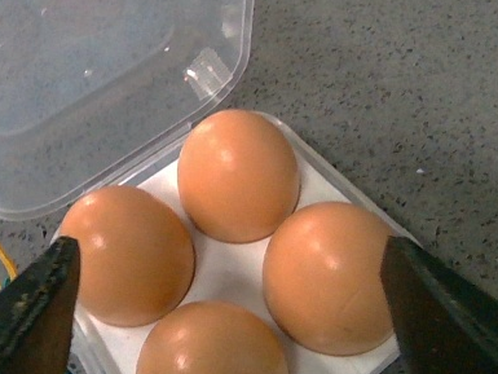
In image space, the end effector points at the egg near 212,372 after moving down.
